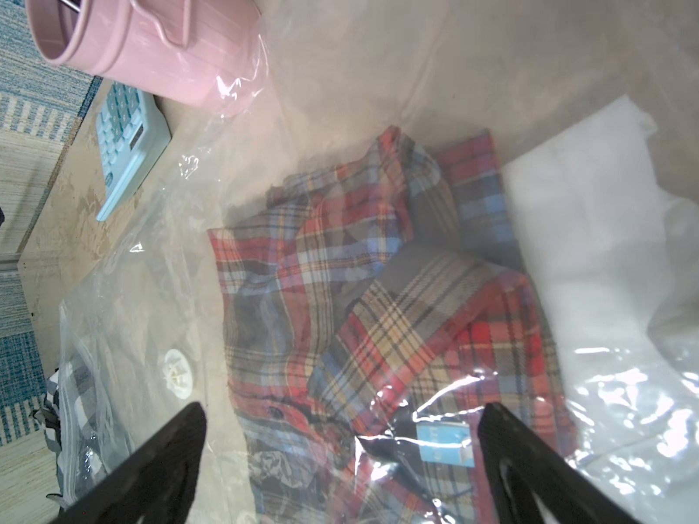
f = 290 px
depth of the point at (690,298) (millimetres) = 131
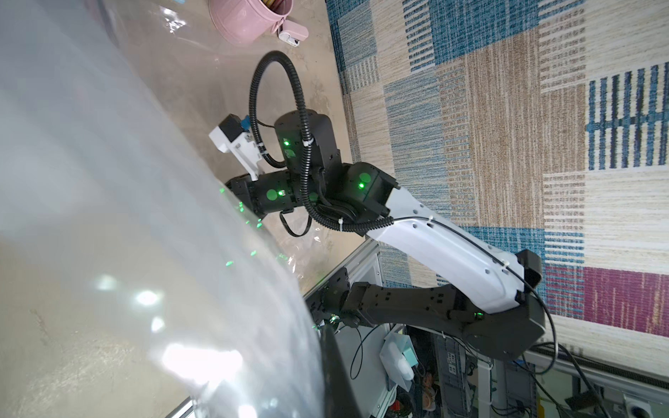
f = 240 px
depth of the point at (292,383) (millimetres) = 66
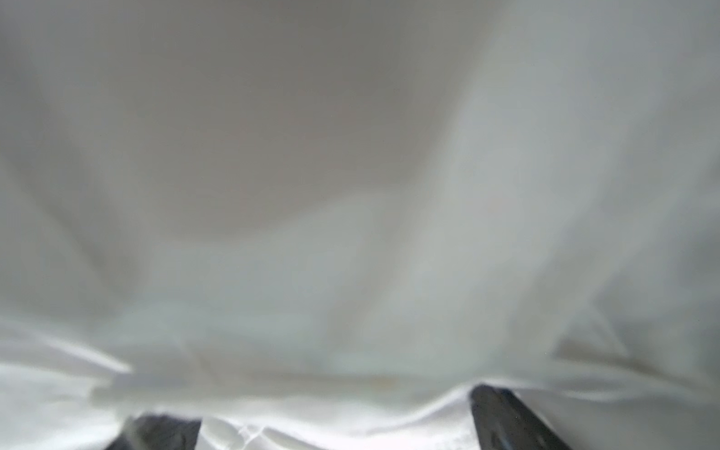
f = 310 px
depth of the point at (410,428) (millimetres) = 102
